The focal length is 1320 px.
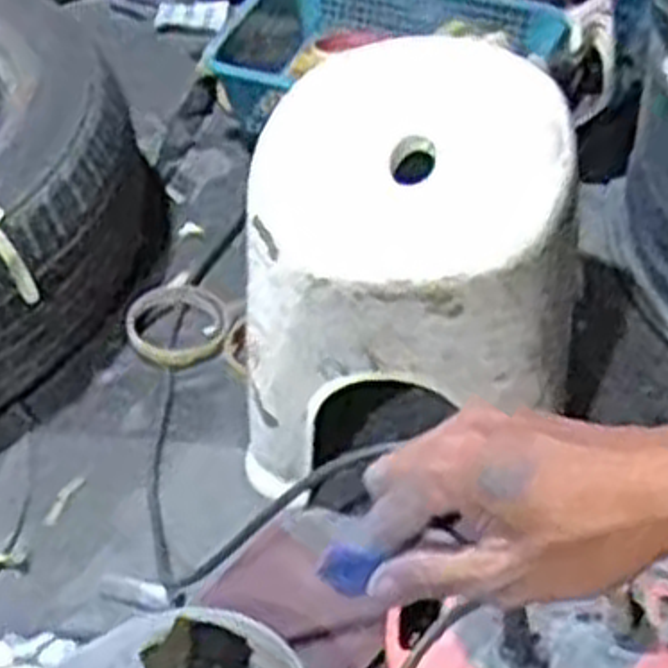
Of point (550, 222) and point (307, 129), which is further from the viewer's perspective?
point (307, 129)

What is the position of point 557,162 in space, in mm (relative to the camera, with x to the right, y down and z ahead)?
(150, -115, 888)

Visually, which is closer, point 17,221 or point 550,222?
point 550,222

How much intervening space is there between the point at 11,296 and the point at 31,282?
0.066 feet

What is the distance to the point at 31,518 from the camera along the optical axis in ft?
3.283

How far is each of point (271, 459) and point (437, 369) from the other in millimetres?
171

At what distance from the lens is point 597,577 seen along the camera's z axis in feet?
1.543

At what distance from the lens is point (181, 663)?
85.8cm

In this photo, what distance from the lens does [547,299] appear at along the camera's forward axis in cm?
87.8

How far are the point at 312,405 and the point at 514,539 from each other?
0.442m

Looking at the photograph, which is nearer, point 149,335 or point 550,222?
point 550,222

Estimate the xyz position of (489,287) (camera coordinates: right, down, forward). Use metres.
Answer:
(0.099, -0.029, 0.835)

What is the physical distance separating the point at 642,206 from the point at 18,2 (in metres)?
0.573

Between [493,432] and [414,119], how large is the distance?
19.63 inches

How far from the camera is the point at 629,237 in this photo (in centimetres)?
112.1

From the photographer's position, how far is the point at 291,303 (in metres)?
0.873

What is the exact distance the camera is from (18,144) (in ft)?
3.412

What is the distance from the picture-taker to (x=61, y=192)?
1035mm

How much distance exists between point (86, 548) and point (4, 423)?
146 millimetres

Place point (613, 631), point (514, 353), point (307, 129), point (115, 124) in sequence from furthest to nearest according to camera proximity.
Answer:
point (115, 124)
point (307, 129)
point (514, 353)
point (613, 631)

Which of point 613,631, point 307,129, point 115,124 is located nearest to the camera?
point 613,631

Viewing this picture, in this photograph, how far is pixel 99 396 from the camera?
1.081 metres

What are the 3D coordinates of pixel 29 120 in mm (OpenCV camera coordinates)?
(-240, -167, 1065)
